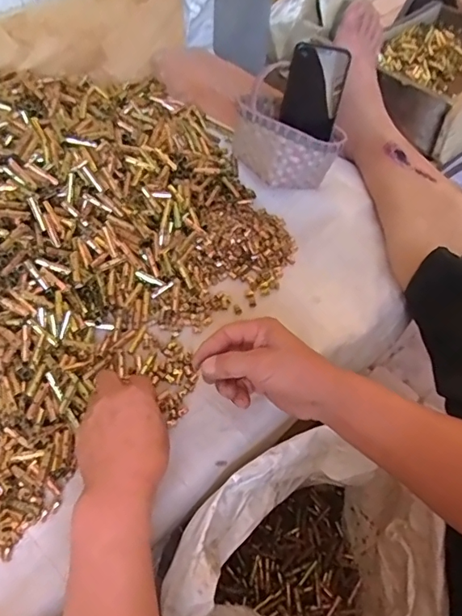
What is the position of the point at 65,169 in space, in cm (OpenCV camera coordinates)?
(-20.0, -16.7, 57.6)

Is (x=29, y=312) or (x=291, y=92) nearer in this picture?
(x=29, y=312)

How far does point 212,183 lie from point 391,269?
0.913 ft

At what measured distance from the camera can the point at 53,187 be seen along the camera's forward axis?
0.574m

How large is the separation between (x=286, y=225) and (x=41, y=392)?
1.264ft

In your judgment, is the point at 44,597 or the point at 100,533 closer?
the point at 100,533

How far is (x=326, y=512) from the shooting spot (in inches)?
30.71

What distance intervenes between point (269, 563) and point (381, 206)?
1.740 feet

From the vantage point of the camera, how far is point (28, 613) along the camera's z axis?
41.0 cm

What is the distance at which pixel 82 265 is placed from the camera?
0.572m

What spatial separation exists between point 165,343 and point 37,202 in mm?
221

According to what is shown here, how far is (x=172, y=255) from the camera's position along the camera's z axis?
24.01 inches

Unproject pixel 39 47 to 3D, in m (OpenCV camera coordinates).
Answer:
(-0.270, -0.367, 0.673)

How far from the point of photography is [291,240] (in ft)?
2.147

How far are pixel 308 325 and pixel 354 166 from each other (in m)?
0.309

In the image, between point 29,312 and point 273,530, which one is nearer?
point 29,312

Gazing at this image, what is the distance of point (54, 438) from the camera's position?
1.577 ft

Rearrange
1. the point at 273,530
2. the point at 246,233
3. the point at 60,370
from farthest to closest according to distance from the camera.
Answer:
the point at 273,530, the point at 246,233, the point at 60,370

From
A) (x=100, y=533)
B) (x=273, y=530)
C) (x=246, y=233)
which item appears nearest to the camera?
(x=100, y=533)

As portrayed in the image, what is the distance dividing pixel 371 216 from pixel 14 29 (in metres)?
0.547

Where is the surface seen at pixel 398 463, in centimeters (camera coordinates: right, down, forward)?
(14.7, 13.6, 41.8)

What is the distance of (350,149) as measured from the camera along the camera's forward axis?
0.774 meters

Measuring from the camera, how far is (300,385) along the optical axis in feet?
1.438
